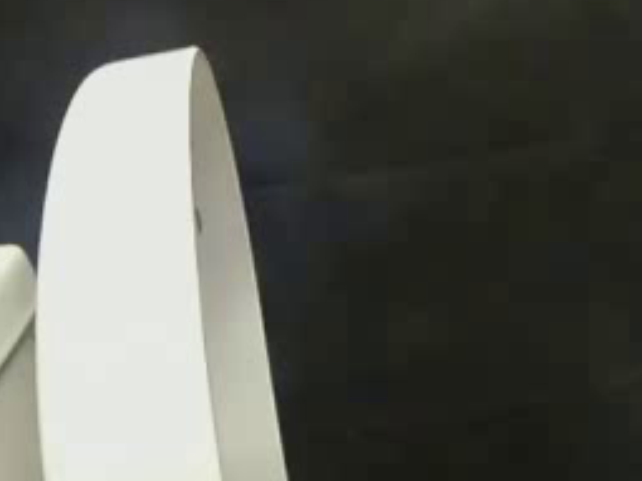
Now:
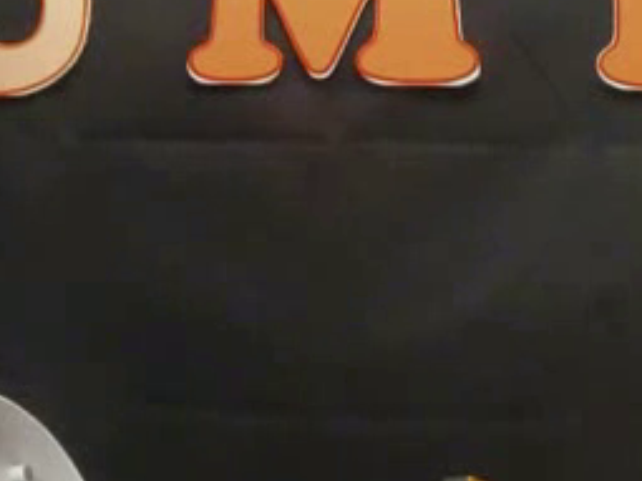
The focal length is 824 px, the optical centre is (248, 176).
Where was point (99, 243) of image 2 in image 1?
[24, 29]
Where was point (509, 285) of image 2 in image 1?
[497, 7]
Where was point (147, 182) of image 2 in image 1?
out of view
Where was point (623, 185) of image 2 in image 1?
out of view
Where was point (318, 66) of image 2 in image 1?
out of view
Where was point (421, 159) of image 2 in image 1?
out of view
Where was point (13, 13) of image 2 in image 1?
out of view
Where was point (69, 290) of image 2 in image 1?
out of view
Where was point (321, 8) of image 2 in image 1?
out of view
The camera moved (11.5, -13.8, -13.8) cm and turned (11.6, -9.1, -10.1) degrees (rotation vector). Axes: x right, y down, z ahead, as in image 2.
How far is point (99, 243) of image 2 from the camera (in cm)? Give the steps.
Same point in image 1: (24, 29)
Lens distortion: too large to triangulate
Estimated depth ≈ 109.7 cm
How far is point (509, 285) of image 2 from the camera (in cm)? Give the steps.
Same point in image 1: (497, 7)
Lens distortion: too large to triangulate
Estimated depth ≈ 99.9 cm
